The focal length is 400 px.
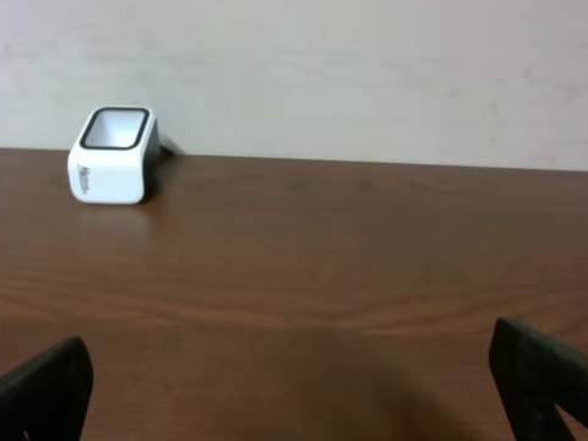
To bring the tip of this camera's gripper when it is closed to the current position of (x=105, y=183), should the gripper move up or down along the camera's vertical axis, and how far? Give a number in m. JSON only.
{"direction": "up", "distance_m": 0.078}

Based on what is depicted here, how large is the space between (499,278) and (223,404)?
0.934 feet

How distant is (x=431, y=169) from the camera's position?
605 millimetres

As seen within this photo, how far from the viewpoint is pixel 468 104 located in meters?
0.564

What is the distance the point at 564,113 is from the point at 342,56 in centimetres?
32.5

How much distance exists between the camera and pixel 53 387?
74mm

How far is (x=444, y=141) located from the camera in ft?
1.943

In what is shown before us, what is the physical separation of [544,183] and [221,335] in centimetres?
52.5

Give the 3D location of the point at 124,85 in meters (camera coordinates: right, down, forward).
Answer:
(-0.243, -0.194, 0.557)

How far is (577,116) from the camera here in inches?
22.45

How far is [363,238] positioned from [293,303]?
13.1 centimetres

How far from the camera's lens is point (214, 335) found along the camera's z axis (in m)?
0.310

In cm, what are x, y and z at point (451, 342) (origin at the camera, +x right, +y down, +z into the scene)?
(12.4, 9.6, 31.7)

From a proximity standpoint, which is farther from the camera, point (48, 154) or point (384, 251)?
point (48, 154)

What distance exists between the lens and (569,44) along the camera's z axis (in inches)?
20.57

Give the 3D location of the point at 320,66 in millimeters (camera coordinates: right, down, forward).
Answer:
(35, -209, 541)

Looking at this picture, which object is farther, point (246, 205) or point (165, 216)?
point (246, 205)

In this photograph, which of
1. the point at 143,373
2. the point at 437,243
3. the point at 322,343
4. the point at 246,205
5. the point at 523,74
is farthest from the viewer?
the point at 523,74

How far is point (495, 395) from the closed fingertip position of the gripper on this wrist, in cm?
4.9

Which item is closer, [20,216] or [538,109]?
[20,216]

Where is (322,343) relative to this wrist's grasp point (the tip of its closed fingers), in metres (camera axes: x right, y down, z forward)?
(0.026, 0.061, 0.215)

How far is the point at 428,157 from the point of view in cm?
60.5

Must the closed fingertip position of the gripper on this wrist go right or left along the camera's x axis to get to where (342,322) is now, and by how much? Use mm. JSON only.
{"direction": "right", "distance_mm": 43}

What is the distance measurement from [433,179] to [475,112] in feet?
0.366

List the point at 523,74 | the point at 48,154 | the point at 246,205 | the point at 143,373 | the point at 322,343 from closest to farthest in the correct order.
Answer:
the point at 143,373
the point at 322,343
the point at 246,205
the point at 523,74
the point at 48,154

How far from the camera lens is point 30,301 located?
328 millimetres

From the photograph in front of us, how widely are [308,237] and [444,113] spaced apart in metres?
0.295
